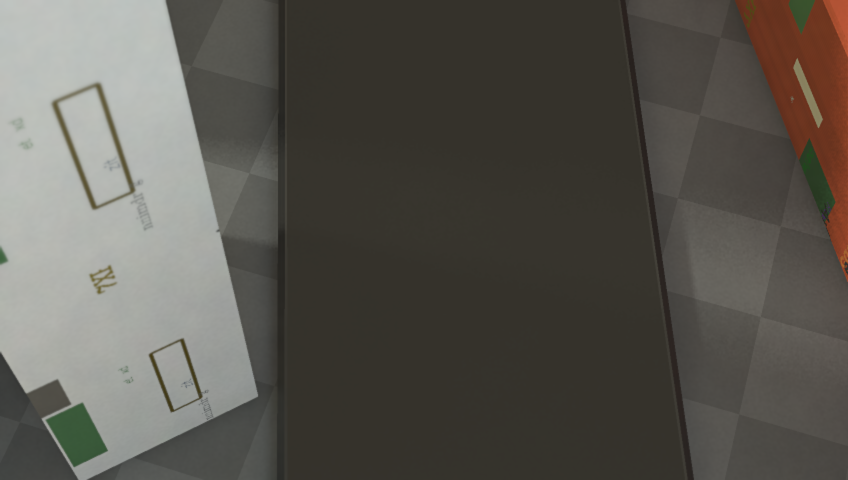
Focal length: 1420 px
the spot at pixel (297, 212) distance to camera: 11.2 inches.
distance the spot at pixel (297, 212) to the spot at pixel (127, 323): 2.6 inches.
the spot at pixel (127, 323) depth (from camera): 8.8 inches.
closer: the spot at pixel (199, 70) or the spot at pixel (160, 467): The spot at pixel (160, 467).
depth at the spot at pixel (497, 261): 11.0 inches.
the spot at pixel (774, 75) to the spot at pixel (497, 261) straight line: 3.0 inches.
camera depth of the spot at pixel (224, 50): 12.3 inches.
